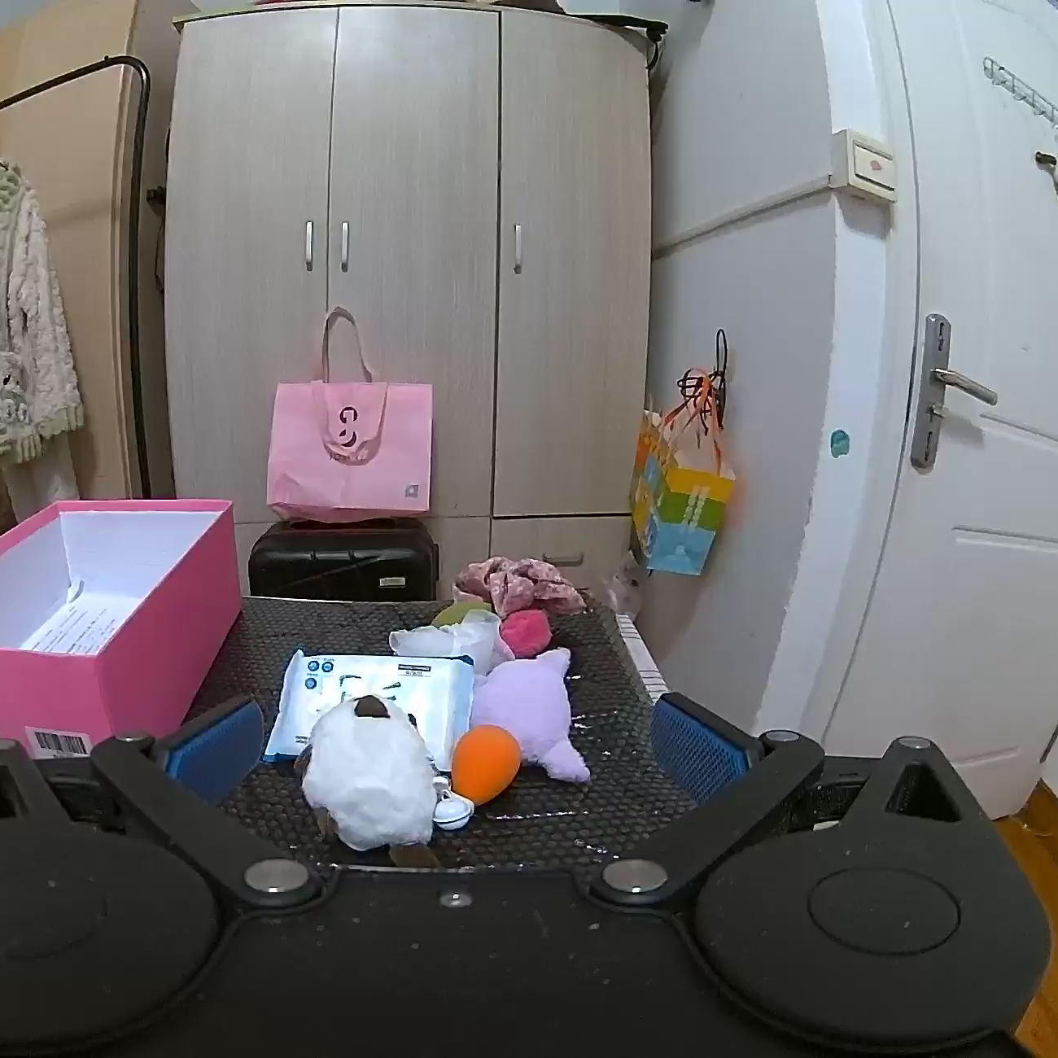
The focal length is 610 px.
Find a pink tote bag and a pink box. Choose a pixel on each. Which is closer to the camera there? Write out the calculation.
Pink tote bag: pixel (347, 446), depth ≈ 114.7 cm
Pink box: pixel (89, 622), depth ≈ 52.3 cm
Compare the depths: 52.3 < 114.7
Closer: pink box
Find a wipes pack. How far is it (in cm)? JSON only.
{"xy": [433, 688], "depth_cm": 39.4}
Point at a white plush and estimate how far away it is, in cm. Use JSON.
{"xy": [370, 769], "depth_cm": 29.6}
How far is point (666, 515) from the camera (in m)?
0.964
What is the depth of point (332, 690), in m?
0.395
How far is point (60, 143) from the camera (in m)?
0.969
